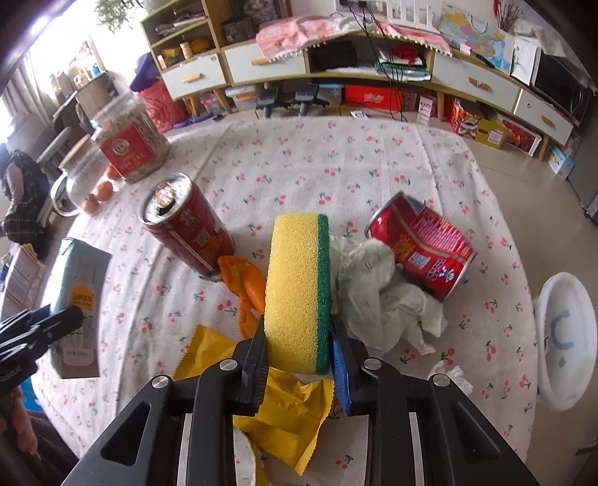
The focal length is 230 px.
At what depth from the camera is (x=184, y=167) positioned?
285mm

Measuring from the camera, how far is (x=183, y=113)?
41.90 inches

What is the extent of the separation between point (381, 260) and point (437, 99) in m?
1.142

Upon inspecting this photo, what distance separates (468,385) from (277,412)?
13.5cm

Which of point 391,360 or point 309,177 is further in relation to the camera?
point 309,177

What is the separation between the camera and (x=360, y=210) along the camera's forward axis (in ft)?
0.698

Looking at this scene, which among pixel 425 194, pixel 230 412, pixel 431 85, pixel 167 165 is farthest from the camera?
pixel 431 85

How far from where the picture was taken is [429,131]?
26.7 centimetres

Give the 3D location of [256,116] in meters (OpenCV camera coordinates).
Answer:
(-0.219, -0.727, 0.957)

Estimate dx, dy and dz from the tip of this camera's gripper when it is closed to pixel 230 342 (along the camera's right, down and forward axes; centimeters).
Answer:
(-5.5, 2.4, 3.5)

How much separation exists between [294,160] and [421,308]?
0.217 meters

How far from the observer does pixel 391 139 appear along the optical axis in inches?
10.26

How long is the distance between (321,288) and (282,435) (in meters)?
0.106

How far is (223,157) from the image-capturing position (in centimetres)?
28.3

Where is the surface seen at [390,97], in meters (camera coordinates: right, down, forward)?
(0.423, -0.778, 0.814)

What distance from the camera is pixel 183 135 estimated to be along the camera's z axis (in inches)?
13.47

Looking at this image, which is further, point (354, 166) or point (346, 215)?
point (354, 166)

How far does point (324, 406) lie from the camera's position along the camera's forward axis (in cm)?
12.9

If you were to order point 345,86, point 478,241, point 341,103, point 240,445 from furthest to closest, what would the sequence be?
point 341,103 → point 345,86 → point 478,241 → point 240,445

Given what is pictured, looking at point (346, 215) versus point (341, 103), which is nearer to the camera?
point (346, 215)

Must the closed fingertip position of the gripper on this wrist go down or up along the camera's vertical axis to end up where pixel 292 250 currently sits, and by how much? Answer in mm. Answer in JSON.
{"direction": "up", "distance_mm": 43}

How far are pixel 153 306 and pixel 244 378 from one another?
17.1 centimetres

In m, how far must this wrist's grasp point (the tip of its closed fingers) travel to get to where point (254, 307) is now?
0.054

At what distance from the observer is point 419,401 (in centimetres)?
6.1

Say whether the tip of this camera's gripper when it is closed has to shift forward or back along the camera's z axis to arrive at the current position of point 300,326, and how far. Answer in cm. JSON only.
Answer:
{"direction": "back", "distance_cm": 2.2}

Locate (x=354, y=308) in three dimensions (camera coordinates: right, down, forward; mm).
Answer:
(30, 25, 124)

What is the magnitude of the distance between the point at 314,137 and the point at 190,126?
1201 millimetres
